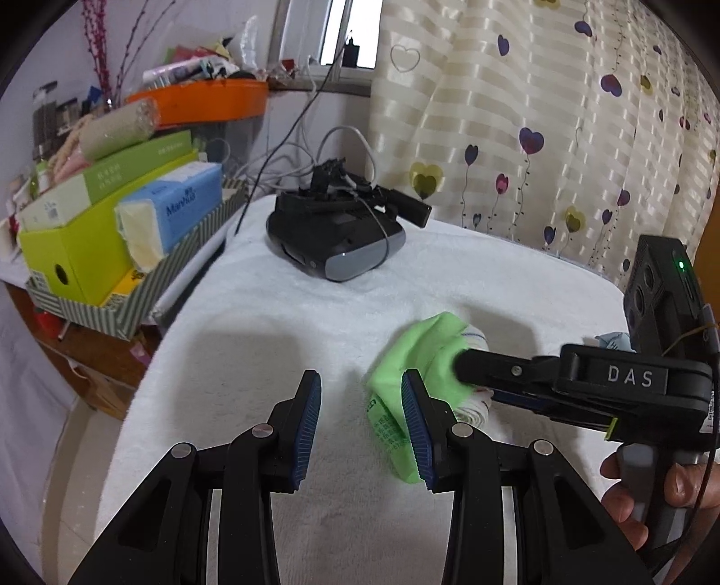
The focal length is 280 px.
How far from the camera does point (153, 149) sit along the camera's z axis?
225mm

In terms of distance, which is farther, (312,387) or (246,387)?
(246,387)

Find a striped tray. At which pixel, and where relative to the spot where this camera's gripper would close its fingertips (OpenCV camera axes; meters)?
[135, 305], offset (-0.191, -0.035, 0.050)

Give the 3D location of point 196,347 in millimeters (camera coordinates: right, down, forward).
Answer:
(-120, 31, 179)

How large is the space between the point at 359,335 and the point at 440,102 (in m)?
0.46

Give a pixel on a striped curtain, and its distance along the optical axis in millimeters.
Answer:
(518,116), 429 millimeters

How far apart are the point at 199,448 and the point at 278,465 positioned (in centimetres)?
10.0

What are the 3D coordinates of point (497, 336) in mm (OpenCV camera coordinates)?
(132, 29, 242)

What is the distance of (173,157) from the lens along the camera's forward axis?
26.3 cm

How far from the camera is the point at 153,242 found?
20.7 centimetres

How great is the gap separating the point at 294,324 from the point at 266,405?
2.88 inches

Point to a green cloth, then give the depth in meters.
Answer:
[419,356], 0.177 meters

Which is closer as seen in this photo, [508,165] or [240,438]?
[240,438]

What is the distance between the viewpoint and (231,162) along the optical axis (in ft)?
1.52

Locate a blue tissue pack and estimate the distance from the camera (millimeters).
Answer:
(180, 202), 222 millimeters

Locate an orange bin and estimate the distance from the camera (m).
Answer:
(216, 101), 0.319 m

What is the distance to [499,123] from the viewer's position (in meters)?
0.43

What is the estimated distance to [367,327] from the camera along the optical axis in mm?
225

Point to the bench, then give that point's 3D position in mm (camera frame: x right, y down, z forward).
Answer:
(279, 342), at (-59, 27, 198)

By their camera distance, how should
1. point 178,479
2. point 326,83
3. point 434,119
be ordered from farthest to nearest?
point 326,83, point 434,119, point 178,479

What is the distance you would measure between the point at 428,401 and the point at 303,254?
185 mm

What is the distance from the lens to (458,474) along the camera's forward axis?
64mm

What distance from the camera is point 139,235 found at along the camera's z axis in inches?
7.96
